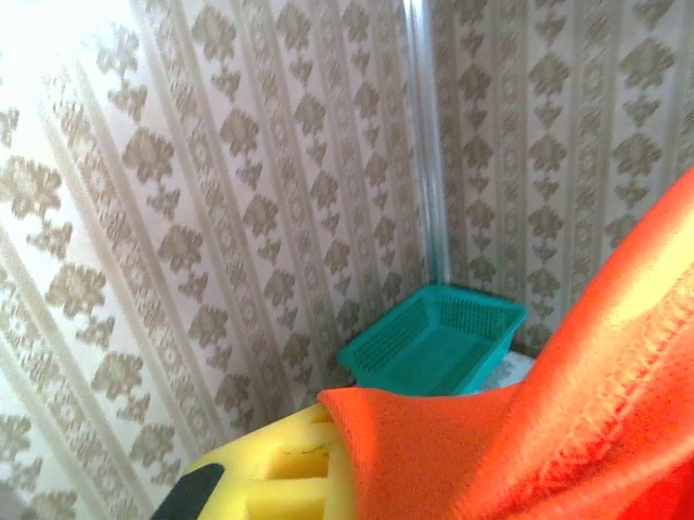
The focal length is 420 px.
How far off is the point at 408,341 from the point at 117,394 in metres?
0.617

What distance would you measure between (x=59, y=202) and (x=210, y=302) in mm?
248

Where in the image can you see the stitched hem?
[565,423]

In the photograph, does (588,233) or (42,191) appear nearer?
(42,191)

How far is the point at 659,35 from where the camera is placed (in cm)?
58.5

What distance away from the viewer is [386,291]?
0.961 m

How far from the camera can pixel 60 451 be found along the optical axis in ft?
1.797

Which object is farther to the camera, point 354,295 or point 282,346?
point 354,295

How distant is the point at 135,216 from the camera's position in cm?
55.8

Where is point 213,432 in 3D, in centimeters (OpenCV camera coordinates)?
(-23.2, 29.0, 70.6)

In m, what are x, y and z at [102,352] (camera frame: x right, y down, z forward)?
(-0.333, 0.123, 0.561)

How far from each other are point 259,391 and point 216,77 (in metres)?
0.523

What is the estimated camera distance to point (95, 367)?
559mm

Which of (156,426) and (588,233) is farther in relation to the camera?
(588,233)

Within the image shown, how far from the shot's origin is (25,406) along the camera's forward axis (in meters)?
0.512

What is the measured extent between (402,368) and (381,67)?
0.626m

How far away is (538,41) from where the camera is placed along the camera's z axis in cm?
69.7

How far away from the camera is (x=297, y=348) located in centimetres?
80.5
